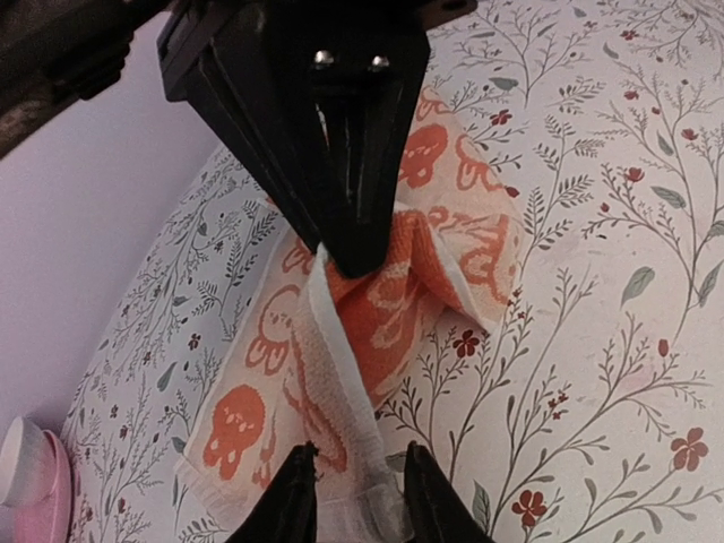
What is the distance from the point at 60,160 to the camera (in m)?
0.392

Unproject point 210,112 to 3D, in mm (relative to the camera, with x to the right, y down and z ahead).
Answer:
(-43, -45, 101)

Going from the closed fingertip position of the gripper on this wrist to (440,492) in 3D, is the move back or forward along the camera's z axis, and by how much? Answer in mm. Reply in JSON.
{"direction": "back", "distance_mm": 25}

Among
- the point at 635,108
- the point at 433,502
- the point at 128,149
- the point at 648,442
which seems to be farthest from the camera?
the point at 128,149

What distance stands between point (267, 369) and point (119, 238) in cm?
36.8

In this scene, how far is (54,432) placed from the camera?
386 millimetres

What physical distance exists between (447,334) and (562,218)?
93 mm

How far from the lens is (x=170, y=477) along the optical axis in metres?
0.243

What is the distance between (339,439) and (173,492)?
0.222m

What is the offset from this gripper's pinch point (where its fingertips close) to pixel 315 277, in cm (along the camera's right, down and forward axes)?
(-1.2, -4.9, 1.0)

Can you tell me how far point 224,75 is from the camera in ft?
0.289

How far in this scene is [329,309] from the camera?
10.0 centimetres

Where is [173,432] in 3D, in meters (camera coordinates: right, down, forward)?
(-0.149, 0.134, 0.267)

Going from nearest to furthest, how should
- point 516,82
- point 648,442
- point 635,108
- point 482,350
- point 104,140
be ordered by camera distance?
point 648,442
point 482,350
point 635,108
point 516,82
point 104,140

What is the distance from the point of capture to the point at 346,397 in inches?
3.78

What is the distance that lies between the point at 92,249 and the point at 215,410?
343 mm

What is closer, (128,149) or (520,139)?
(520,139)

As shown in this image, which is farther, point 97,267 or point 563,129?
point 97,267

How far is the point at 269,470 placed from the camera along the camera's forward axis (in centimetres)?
20.6

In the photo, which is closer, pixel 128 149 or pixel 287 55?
pixel 287 55

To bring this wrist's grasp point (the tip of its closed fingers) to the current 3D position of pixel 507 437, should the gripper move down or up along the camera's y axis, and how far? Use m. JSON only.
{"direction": "down", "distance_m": 0.026}

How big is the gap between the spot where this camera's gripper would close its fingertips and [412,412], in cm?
9.8

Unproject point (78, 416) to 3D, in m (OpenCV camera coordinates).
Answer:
(-0.349, 0.188, 0.369)

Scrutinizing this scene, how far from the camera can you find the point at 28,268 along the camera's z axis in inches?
14.58

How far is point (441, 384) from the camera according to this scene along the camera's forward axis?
186 mm

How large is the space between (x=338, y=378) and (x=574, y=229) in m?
0.163

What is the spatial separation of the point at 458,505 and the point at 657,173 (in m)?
0.216
